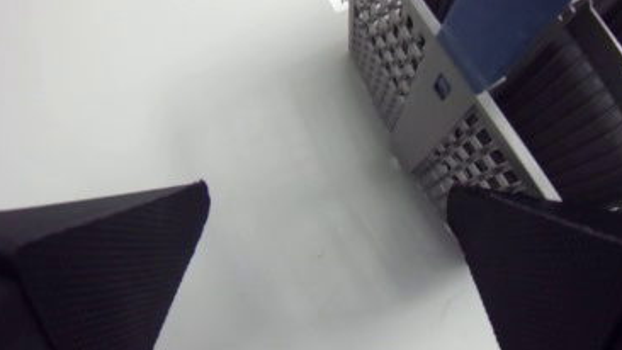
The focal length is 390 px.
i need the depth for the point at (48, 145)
Approximately 22.0 cm

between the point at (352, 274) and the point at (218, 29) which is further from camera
The point at (218, 29)

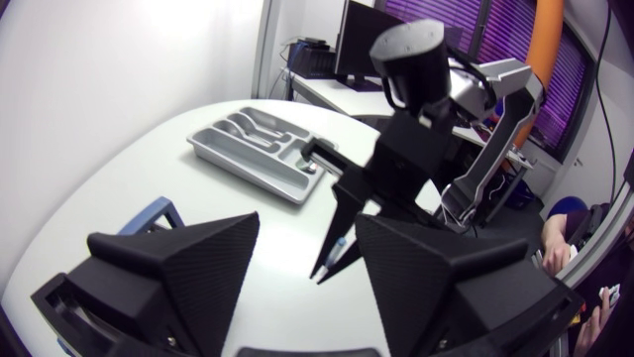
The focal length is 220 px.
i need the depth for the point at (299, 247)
Approximately 41.6 cm

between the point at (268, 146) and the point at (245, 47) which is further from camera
The point at (245, 47)

